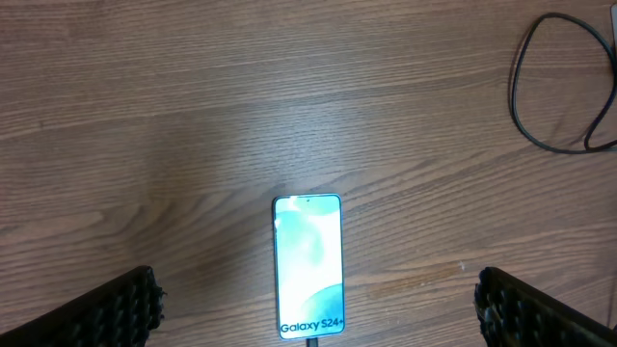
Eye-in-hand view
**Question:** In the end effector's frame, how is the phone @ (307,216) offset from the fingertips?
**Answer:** left: 0.2 cm; down: 12.0 cm; forward: 21.6 cm

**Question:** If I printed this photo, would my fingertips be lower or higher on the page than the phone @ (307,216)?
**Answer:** lower

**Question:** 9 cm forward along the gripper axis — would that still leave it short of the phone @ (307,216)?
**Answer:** yep

